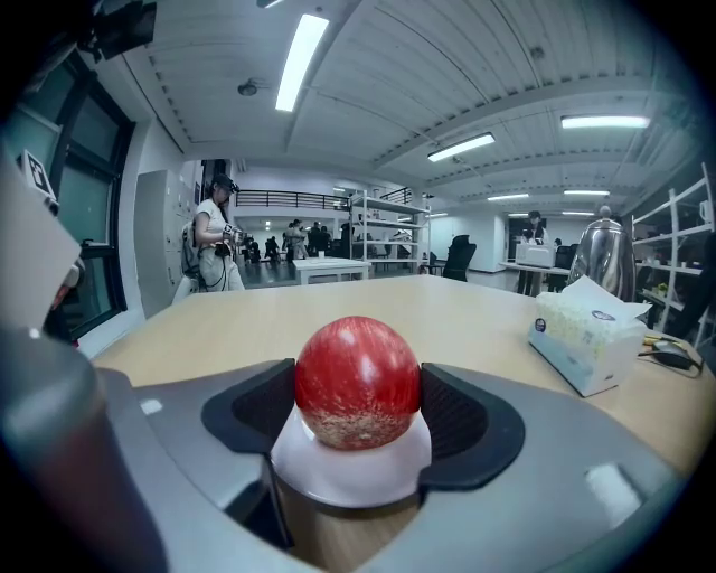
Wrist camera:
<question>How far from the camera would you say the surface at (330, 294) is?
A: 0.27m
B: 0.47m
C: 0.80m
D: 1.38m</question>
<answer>B</answer>
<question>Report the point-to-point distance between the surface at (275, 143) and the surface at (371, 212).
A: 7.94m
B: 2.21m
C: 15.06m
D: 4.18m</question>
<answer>B</answer>
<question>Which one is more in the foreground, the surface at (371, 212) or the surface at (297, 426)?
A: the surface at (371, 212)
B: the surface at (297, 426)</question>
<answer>B</answer>
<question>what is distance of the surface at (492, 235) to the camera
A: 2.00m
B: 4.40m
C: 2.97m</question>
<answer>B</answer>
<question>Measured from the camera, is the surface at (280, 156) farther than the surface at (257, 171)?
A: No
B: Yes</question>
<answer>A</answer>
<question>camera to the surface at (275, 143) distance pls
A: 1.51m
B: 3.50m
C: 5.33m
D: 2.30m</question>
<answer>D</answer>
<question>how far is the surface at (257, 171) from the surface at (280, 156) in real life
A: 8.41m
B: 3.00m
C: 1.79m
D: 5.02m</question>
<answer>D</answer>
